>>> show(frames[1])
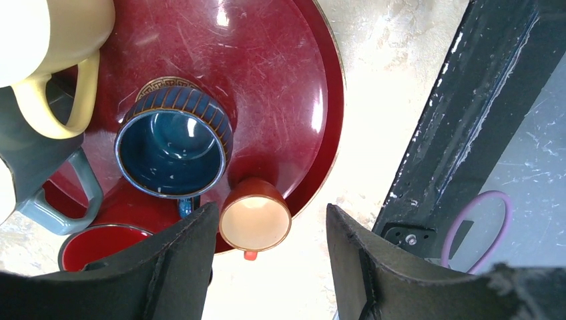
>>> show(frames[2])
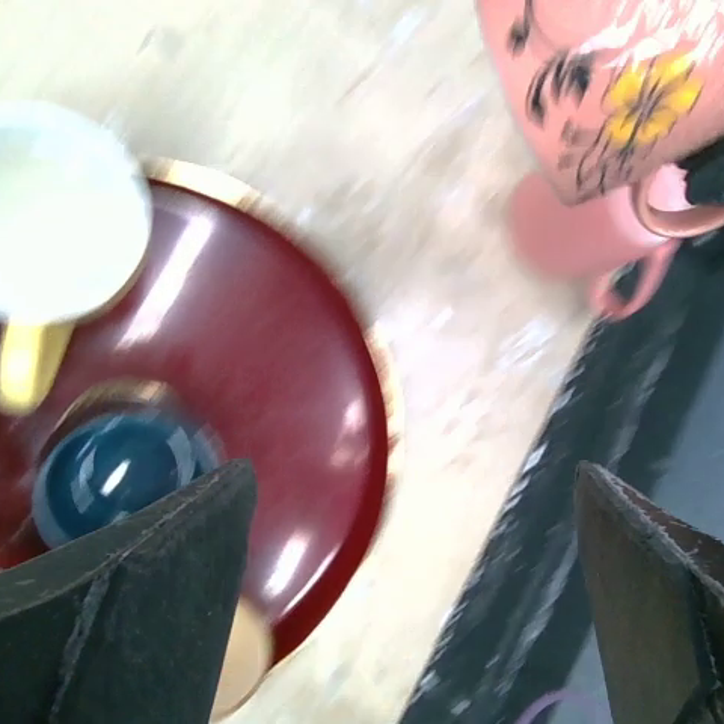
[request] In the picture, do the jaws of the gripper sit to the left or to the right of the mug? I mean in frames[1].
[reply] right
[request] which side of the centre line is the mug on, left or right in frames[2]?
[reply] left
